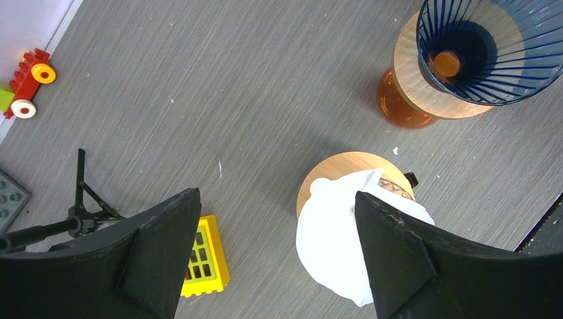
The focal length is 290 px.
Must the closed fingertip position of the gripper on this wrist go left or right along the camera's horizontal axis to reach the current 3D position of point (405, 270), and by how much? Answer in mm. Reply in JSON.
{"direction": "right", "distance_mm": 41}

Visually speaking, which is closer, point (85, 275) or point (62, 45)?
point (85, 275)

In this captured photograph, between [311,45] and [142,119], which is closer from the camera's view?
[311,45]

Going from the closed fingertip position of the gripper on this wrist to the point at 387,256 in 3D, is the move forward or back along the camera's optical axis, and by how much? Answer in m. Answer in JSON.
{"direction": "back", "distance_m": 0.046}

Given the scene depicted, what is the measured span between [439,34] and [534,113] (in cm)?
22.4

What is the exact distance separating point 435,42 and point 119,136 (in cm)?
42.6

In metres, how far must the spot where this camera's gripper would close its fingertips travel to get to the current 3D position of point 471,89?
0.178

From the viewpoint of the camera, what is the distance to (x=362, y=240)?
5.38 inches

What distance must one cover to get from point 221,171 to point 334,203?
0.234m

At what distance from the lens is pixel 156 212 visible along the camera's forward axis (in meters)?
0.108

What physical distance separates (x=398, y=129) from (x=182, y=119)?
0.988ft

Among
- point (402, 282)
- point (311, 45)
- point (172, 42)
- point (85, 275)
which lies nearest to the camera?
point (85, 275)

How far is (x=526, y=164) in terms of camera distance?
354 mm

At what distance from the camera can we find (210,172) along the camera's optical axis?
1.355 feet

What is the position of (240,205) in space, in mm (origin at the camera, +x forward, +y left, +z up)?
(408, 58, -63)

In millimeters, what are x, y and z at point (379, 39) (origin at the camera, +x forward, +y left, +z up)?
(376, -130, 161)

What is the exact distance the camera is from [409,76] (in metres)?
0.237

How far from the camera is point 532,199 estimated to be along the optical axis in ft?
1.162

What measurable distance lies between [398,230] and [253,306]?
37.3cm

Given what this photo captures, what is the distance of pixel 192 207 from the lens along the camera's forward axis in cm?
13.7

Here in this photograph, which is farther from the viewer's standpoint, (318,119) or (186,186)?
(186,186)

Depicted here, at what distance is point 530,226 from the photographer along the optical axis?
35.5 cm

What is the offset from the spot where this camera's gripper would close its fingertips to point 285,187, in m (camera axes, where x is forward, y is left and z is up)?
(0.249, -0.008, -0.019)

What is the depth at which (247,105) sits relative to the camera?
40.3 cm

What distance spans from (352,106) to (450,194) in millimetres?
169

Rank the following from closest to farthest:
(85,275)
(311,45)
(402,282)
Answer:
(85,275), (402,282), (311,45)

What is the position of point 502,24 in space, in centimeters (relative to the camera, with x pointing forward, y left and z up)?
(21.6, -16.8, 10.4)
